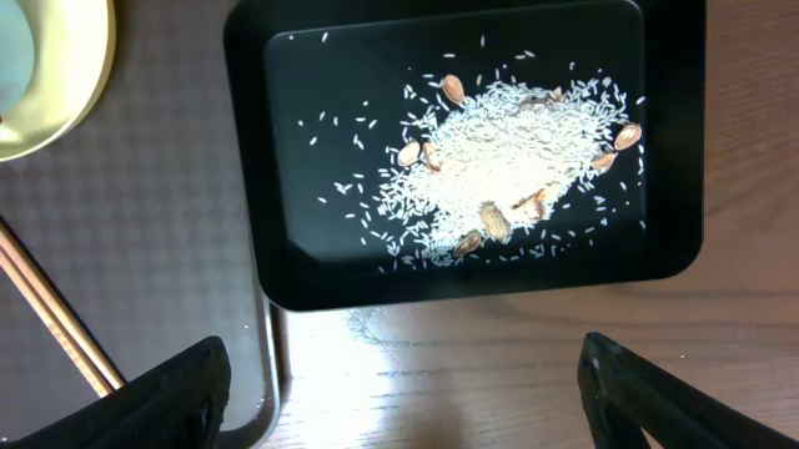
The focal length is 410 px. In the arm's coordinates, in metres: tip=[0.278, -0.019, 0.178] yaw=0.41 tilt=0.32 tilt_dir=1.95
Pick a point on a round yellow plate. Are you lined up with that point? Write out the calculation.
Round yellow plate: at (73, 24)
Spot straight below the gripper: (394, 244)
Offset right in the picture: about -0.204 m
Offset up in the picture: about 0.142 m
Picture right, in the arm's axes = (cos(yaw), sin(yaw)) = (cos(0.41), sin(0.41)) = (0.917, 0.399)
Picture up, in the arm's axes = (-sin(yaw), cos(yaw)) = (-0.399, 0.917)
Move = offset right * picture right + offset up * picture up = -0.204 * (0.917, 0.399) + 0.142 * (-0.399, 0.917) = (-0.244, 0.049) m
New position = tip + move = (0.278, -0.019) + (-0.244, 0.049) = (0.034, 0.030) m
Distance to move = sqrt((-0.244)^2 + 0.049^2) = 0.249 m
Lined up (within 0.02 m)? 0.249 >= 0.02, so no
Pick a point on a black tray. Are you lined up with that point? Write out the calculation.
Black tray: at (301, 75)
Spot straight below the gripper: (394, 244)
Offset right in the picture: about -0.061 m
Offset up in the picture: about 0.113 m
Picture right, in the arm's axes = (cos(yaw), sin(yaw)) = (cos(0.41), sin(0.41)) = (0.917, 0.399)
Picture up, in the arm's axes = (-sin(yaw), cos(yaw)) = (-0.399, 0.917)
Move = offset right * picture right + offset up * picture up = -0.061 * (0.917, 0.399) + 0.113 * (-0.399, 0.917) = (-0.101, 0.079) m
New position = tip + move = (0.278, -0.019) + (-0.101, 0.079) = (0.177, 0.060) m
Distance to move = sqrt((-0.101)^2 + 0.079^2) = 0.128 m
Lined up (within 0.02 m)? 0.128 >= 0.02, so no
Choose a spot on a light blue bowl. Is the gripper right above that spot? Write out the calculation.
Light blue bowl: at (20, 26)
Spot straight below the gripper: (394, 244)
Offset right in the picture: about -0.239 m
Offset up in the picture: about 0.142 m
Picture right, in the arm's axes = (cos(yaw), sin(yaw)) = (cos(0.41), sin(0.41)) = (0.917, 0.399)
Picture up, in the arm's axes = (-sin(yaw), cos(yaw)) = (-0.399, 0.917)
Move = offset right * picture right + offset up * picture up = -0.239 * (0.917, 0.399) + 0.142 * (-0.399, 0.917) = (-0.276, 0.035) m
New position = tip + move = (0.278, -0.019) + (-0.276, 0.035) = (0.002, 0.016) m
Distance to move = sqrt((-0.276)^2 + 0.035^2) = 0.278 m
Lined up (within 0.02 m)? 0.278 >= 0.02, so no
